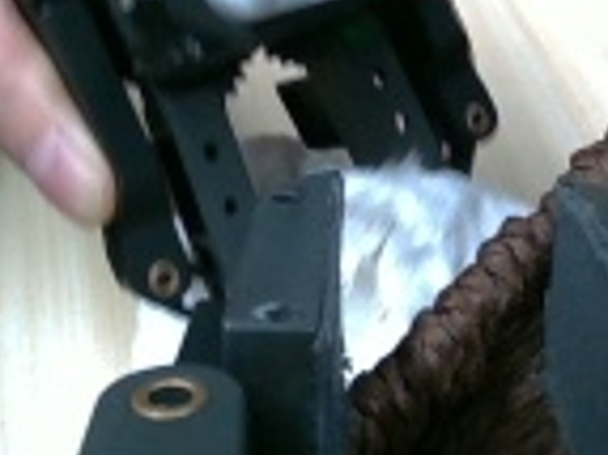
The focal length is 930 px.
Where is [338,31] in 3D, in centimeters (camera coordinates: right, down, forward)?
(0.6, -3.6, 16.6)

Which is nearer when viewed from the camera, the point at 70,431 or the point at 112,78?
the point at 112,78

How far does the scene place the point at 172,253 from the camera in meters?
0.158

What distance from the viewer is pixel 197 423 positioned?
0.224ft

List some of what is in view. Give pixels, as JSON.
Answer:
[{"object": "cloth", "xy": [414, 231]}]

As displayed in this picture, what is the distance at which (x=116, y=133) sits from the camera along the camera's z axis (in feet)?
0.492

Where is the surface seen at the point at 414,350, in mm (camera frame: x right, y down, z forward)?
(11, 13, 95)

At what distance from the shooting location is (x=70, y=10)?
145mm

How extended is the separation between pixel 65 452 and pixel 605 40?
199 mm

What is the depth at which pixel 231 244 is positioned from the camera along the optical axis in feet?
0.515

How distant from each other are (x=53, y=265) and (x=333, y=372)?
8.10 inches

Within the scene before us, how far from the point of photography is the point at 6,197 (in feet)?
0.954

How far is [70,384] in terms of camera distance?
248 millimetres

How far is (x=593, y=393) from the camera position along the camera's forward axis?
86 mm

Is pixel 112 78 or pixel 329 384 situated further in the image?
pixel 112 78

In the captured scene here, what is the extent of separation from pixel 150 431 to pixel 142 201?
0.292 feet

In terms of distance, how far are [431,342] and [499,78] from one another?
204 millimetres

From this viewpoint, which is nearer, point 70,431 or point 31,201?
point 70,431
